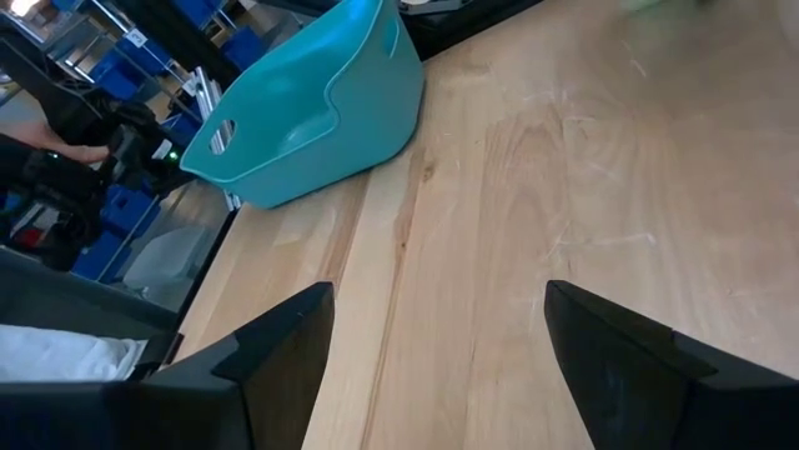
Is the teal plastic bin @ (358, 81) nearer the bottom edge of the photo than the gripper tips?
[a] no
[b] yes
[a]
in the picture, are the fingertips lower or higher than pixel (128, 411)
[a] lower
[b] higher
[b]
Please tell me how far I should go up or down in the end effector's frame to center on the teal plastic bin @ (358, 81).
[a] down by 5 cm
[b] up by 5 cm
[b]
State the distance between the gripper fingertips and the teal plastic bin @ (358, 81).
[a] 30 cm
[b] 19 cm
[b]
